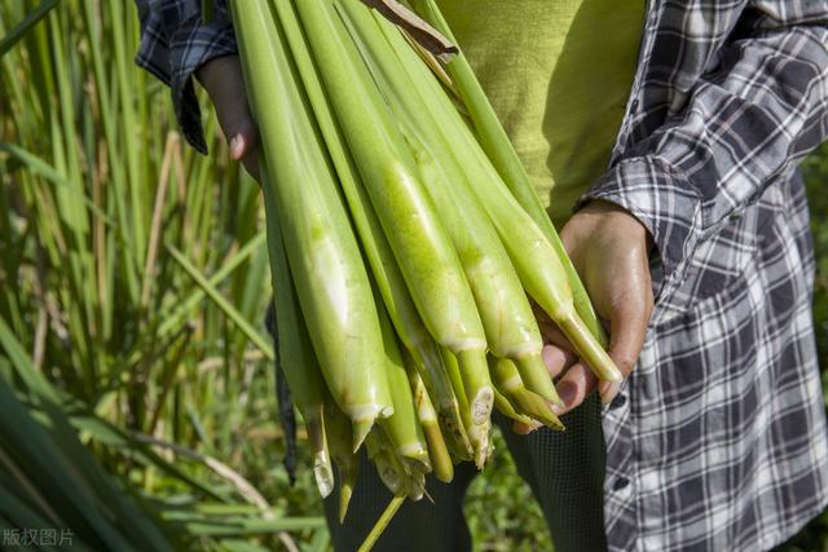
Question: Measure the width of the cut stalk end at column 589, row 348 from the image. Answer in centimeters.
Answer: 1.7cm

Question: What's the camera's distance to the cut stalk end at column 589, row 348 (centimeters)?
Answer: 128.1cm

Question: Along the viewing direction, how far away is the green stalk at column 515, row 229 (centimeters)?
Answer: 127.2cm

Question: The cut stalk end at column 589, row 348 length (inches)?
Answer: 2.5in

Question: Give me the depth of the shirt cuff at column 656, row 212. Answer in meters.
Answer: 1.396m

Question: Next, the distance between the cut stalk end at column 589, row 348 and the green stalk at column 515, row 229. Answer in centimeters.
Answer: 11.1cm

